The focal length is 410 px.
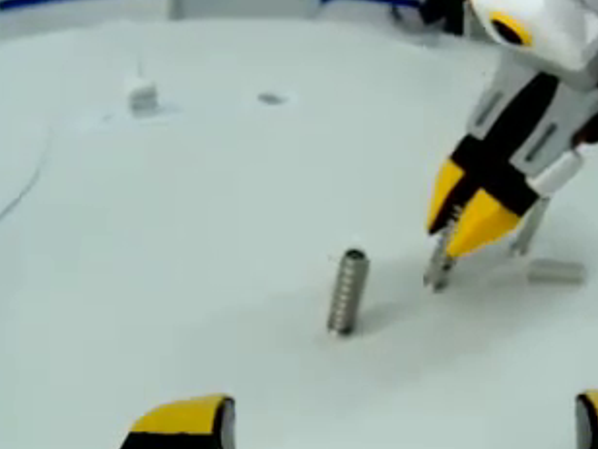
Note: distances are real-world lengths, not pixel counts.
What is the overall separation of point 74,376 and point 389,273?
0.699ft

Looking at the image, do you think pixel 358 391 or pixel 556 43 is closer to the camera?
pixel 556 43

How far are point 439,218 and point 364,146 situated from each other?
0.657ft

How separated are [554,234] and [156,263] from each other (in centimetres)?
34.0

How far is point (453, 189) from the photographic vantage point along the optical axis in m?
0.24

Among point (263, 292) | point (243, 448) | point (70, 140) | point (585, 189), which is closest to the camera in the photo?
point (243, 448)

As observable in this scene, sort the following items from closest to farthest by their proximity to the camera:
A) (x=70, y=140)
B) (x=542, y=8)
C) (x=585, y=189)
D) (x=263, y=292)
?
(x=542, y=8) < (x=263, y=292) < (x=70, y=140) < (x=585, y=189)

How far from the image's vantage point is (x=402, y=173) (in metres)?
0.39

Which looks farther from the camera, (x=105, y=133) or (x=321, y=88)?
(x=321, y=88)

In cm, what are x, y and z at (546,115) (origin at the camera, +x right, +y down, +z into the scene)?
(13.3, -6.0, 18.9)

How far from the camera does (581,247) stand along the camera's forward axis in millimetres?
319

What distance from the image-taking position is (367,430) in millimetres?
185

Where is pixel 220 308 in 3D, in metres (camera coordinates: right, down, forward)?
(-0.049, 0.049, 0.242)

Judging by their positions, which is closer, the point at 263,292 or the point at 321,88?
the point at 263,292

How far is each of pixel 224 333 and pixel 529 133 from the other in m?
0.21

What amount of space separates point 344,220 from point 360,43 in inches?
26.84

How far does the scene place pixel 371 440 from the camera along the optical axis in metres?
0.18

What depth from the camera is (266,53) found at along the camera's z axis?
2.283 feet

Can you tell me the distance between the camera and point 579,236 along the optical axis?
13.15 inches

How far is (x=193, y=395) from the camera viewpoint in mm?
194

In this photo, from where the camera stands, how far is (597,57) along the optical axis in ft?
0.49

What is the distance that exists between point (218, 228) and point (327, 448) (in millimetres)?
175

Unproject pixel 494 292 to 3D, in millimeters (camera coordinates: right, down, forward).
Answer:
(137, 50, 267)
